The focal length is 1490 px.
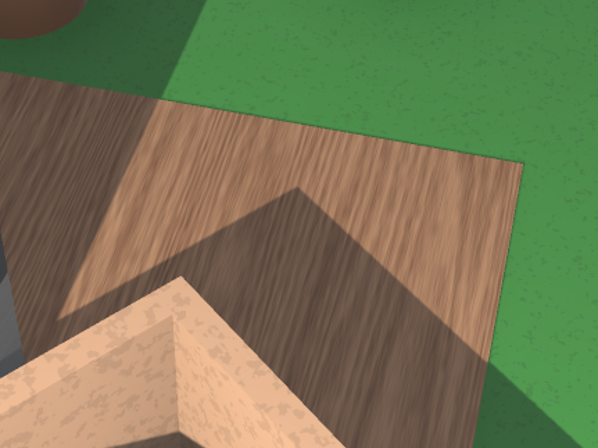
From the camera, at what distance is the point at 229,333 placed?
1.439 feet

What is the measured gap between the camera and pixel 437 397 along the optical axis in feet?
1.696

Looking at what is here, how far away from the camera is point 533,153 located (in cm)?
60.1

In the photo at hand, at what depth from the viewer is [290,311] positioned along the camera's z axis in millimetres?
541

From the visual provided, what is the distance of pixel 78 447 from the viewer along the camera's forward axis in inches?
17.88

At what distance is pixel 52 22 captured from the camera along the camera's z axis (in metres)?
0.638

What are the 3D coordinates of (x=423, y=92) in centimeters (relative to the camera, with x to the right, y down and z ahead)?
(5.2, -5.5, 62.3)

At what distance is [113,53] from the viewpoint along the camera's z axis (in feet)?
2.082

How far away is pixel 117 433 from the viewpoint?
464 mm

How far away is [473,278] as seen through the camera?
0.554 m
